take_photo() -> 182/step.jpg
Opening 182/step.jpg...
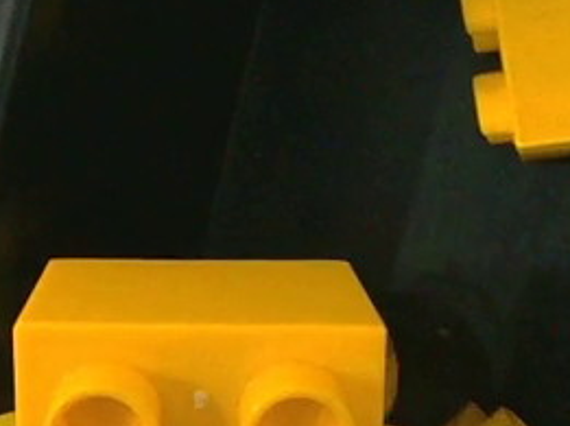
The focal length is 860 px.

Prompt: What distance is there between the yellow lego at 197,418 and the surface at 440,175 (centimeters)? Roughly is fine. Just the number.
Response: 10

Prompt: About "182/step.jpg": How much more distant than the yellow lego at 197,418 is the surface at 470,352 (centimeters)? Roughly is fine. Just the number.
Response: 9

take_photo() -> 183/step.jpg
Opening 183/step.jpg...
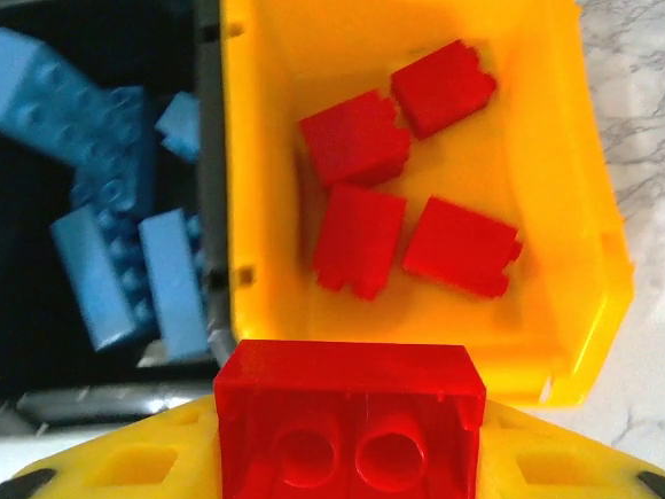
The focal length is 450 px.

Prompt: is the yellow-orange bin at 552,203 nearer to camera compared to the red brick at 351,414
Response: No.

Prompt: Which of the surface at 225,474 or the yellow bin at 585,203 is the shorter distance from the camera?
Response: surface at 225,474

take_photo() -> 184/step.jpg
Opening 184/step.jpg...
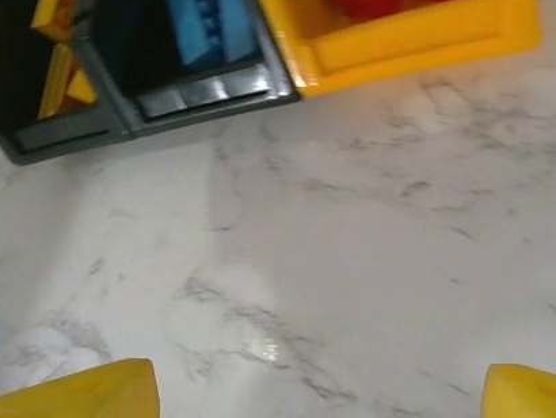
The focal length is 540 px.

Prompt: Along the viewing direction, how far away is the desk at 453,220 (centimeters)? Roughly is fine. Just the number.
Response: 25

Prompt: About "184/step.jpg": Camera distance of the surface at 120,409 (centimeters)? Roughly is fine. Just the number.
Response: 8

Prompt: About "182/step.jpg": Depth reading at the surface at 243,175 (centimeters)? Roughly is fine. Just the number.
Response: 17

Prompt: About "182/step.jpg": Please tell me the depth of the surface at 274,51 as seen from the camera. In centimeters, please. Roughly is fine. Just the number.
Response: 17

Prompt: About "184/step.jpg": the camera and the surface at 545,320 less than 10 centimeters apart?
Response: No.

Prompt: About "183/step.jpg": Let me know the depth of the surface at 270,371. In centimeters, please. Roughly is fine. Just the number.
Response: 8

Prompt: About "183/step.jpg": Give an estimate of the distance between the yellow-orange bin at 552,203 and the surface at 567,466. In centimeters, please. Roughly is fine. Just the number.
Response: 11

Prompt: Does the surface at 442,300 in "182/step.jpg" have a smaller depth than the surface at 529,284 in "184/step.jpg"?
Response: Yes.

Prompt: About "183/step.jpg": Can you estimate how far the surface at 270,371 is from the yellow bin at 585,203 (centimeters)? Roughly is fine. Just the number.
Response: 11

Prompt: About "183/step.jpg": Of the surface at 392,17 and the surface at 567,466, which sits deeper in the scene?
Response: surface at 392,17

